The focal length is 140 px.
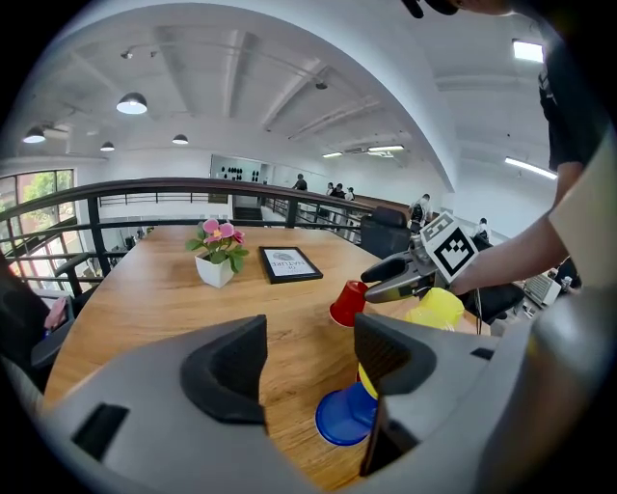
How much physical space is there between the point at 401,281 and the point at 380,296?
4.2 cm

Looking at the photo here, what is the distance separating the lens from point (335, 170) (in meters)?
5.588

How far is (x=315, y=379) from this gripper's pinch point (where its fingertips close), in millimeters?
140

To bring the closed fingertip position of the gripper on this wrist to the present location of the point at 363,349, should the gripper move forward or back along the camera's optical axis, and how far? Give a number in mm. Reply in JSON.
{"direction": "back", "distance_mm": 37}

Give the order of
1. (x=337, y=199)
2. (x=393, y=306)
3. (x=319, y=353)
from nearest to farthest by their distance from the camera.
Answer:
(x=319, y=353)
(x=393, y=306)
(x=337, y=199)

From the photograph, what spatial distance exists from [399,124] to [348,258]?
169.87 inches

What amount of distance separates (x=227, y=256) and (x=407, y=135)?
4836 millimetres

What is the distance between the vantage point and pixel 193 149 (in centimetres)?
368.9

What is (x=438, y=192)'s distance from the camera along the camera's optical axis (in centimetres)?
325.0

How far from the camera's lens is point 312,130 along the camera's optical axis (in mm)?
4099

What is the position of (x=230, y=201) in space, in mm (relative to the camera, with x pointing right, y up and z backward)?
(-2480, 1412, -4196)

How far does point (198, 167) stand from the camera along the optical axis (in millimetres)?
4156

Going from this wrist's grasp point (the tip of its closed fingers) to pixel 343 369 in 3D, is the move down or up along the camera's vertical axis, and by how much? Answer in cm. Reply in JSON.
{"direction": "down", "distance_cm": 13.4}

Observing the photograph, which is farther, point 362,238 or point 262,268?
point 362,238

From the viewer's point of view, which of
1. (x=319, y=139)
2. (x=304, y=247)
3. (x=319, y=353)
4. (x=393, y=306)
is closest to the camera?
(x=319, y=353)

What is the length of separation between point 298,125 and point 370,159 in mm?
2820

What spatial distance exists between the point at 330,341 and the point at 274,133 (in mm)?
6333

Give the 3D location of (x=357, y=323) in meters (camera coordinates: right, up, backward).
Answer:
(0.031, -0.050, -0.084)

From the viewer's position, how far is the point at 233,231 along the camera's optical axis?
0.251 meters

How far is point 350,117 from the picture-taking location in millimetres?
3088

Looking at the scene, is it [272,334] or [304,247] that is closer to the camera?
[272,334]

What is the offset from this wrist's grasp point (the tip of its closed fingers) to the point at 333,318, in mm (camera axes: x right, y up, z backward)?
(41, -97, -165)

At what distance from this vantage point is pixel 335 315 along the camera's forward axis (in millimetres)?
274

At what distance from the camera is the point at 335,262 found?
1.762ft

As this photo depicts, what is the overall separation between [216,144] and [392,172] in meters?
6.124

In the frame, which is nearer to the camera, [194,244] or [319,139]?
[194,244]

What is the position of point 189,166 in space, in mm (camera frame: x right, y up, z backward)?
(-4266, 2830, -3938)
